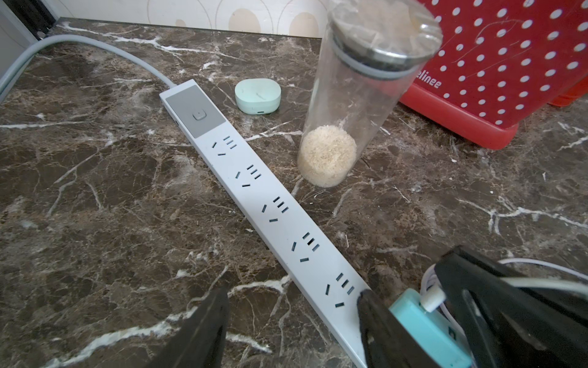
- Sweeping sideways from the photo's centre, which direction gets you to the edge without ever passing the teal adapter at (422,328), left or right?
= left
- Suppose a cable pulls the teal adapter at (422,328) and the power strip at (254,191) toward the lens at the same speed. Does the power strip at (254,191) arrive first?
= no
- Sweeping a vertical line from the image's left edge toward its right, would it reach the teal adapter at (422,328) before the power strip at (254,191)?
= no
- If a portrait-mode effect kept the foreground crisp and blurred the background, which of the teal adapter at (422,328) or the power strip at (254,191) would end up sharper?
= the teal adapter
